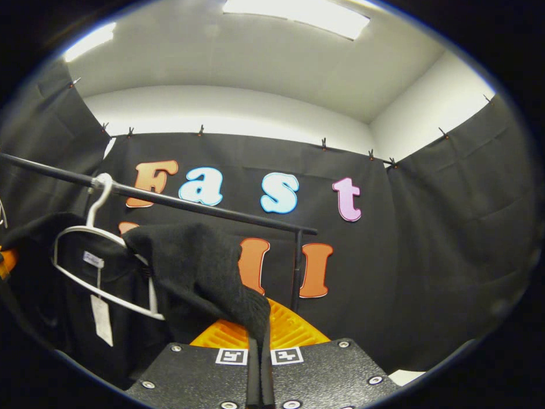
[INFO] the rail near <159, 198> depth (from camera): 10 in
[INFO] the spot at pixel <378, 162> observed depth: 46 in
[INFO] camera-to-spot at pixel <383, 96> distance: 62 in
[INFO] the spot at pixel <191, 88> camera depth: 54 in
